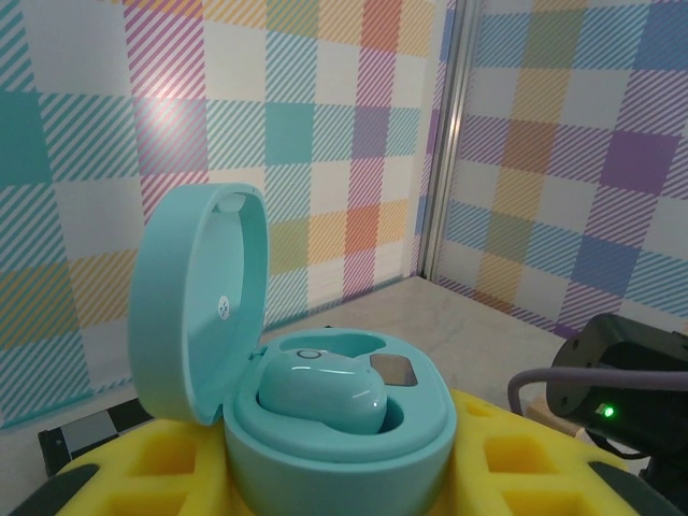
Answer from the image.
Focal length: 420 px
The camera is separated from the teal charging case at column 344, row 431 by 2.4 in.
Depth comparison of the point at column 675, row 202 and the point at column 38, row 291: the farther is the point at column 675, row 202.
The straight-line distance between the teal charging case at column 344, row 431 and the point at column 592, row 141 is 31.1 in.
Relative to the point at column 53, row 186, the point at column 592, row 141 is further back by 10.0 in.
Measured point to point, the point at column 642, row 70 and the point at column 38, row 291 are 34.0 in apart.
